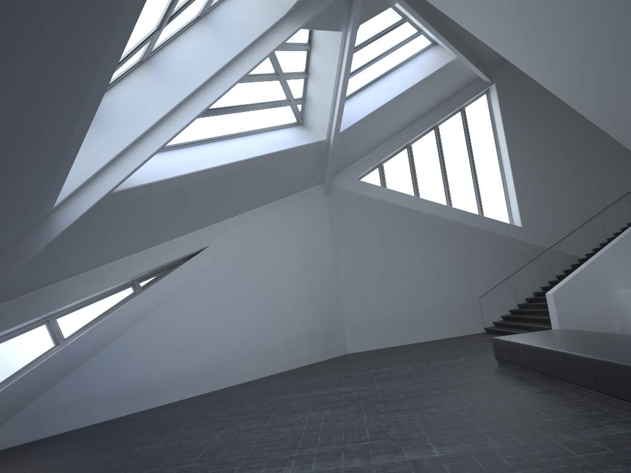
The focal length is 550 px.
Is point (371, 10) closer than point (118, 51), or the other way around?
point (118, 51)

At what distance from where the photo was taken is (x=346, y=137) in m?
18.4

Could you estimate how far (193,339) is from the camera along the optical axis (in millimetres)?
13139

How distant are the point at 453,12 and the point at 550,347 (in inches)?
349

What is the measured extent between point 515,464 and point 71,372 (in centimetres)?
854

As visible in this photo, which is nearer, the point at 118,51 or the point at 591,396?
the point at 118,51

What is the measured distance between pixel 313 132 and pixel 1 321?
422 inches

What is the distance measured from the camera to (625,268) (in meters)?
14.3

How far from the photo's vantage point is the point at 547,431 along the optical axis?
5885 millimetres

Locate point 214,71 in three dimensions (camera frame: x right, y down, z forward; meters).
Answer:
(-2.04, -3.36, 11.09)

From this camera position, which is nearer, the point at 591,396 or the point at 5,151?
the point at 5,151

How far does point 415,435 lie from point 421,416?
1.05m

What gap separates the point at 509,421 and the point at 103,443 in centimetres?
612

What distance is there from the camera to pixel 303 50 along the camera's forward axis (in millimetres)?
15545

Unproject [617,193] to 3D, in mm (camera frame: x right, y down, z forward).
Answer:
(12328, -1747, 22289)

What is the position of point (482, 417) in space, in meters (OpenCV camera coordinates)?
(2.10, 2.29, 6.90)

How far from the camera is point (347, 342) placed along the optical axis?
1875cm

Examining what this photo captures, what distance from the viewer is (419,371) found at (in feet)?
39.0

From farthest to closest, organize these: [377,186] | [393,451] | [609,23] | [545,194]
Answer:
1. [545,194]
2. [377,186]
3. [609,23]
4. [393,451]

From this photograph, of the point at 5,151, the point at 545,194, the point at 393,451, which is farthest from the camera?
the point at 545,194

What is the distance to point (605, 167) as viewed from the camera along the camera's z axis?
22372 millimetres

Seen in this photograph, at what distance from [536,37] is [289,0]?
554 cm

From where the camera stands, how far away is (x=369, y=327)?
19.0m
